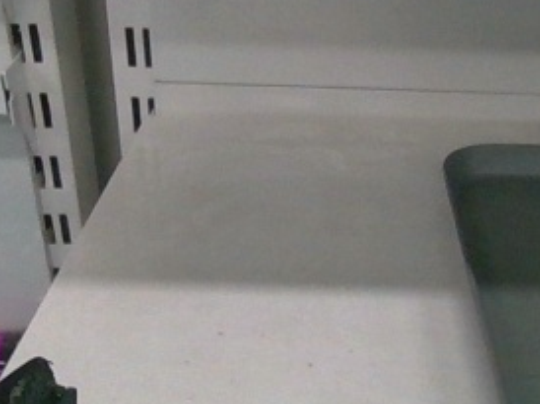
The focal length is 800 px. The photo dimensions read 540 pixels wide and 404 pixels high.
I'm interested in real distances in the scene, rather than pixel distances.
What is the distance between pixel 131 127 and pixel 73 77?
5.2 centimetres

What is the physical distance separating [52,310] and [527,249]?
0.232 metres

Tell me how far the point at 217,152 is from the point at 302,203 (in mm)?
83

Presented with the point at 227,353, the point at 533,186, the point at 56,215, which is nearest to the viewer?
the point at 227,353

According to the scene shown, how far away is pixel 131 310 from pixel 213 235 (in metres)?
0.073

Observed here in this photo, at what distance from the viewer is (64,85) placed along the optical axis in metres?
0.562

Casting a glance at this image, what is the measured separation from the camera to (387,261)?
391 mm

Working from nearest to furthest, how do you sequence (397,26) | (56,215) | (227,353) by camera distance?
(227,353) → (397,26) → (56,215)

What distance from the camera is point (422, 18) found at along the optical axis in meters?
0.519

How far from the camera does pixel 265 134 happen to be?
52.6cm

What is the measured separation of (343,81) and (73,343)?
0.282 metres

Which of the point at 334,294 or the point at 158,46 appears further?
the point at 158,46

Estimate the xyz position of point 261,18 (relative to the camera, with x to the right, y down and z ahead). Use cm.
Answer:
(-0.6, -12.1, 52.7)

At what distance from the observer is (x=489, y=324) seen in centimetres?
34.1

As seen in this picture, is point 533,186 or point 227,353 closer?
point 227,353

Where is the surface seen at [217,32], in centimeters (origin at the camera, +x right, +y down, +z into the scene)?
(-3.5, -11.3, 53.2)

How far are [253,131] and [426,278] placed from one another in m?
0.194

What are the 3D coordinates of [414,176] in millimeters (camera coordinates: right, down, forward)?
(87, -16, 473)

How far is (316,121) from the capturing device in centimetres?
54.1

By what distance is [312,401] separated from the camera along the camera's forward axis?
11.97 inches

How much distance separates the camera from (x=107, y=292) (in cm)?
37.2

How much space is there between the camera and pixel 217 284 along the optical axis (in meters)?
0.377

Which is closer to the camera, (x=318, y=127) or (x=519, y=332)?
(x=519, y=332)
